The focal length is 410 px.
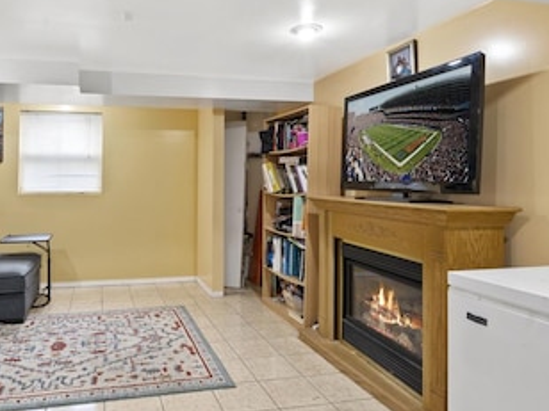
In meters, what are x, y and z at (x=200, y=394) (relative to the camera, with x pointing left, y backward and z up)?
(0.47, -2.42, -1.12)

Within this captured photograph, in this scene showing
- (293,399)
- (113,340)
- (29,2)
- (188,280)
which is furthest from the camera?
(188,280)

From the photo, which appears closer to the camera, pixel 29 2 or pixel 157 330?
pixel 29 2

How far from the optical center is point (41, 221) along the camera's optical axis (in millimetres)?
4278

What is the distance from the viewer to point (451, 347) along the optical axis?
1.72 m

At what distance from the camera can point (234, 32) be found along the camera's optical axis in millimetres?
2732

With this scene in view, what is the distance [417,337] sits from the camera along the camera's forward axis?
259 centimetres

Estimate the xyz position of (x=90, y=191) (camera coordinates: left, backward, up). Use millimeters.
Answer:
(2213, -4459, 170)

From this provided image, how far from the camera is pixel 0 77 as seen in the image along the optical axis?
285 centimetres

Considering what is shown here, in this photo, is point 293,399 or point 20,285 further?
point 20,285

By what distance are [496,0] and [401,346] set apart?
1.94 meters

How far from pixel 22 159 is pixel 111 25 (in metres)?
2.58

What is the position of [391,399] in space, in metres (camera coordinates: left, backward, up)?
(-0.58, -2.50, -1.07)

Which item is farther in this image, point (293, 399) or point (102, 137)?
point (102, 137)

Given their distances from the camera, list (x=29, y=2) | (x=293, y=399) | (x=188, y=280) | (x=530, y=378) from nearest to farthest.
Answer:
(x=530, y=378) → (x=29, y=2) → (x=293, y=399) → (x=188, y=280)

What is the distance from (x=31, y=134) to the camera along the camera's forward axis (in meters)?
4.16

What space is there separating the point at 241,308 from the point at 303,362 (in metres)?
1.28

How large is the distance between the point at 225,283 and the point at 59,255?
1997 millimetres

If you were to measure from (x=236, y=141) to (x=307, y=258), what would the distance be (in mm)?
1842

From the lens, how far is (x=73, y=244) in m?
4.45

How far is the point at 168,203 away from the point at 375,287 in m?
2.84

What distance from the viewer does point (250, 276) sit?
5.12m

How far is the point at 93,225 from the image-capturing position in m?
4.54
